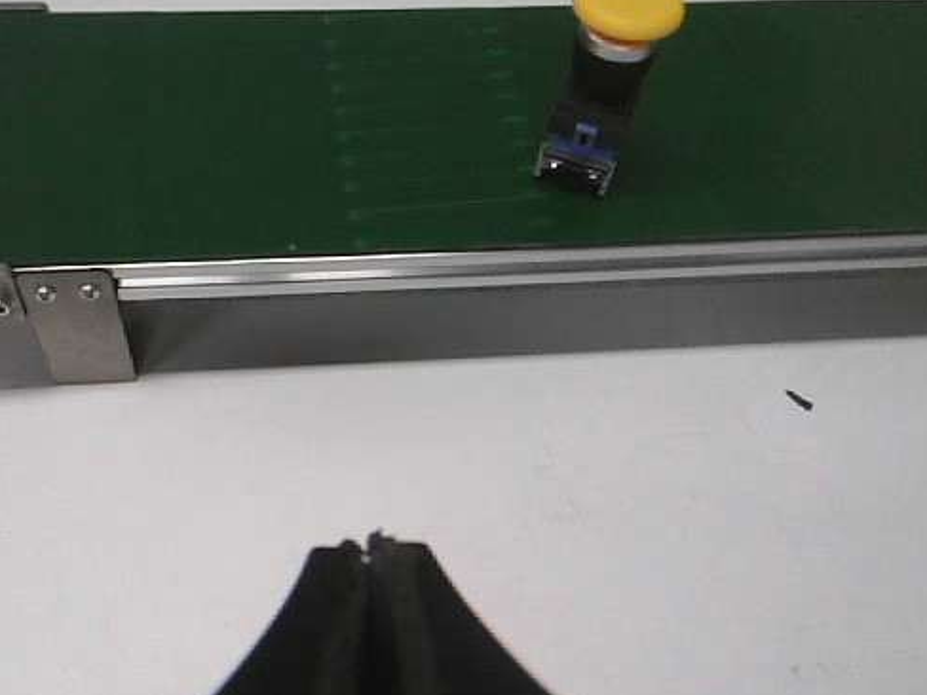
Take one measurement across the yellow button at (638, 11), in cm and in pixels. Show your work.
True span ≈ 3.6 cm
Opposite edges: (576, 11), (682, 11)
Apparent span = 682 − 576 = 106 px
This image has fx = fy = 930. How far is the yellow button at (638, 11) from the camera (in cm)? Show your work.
Depth = focal length × true span / apparent span = 930 × 3.6 / 106 = 31.6 cm
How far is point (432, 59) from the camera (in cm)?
41.0
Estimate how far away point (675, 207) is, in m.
0.366
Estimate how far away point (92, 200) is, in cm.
35.4
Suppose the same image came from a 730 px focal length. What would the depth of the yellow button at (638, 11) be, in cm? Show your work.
Depth = focal length × true span / apparent span = 730 × 3.6 / 106 = 24.8 cm
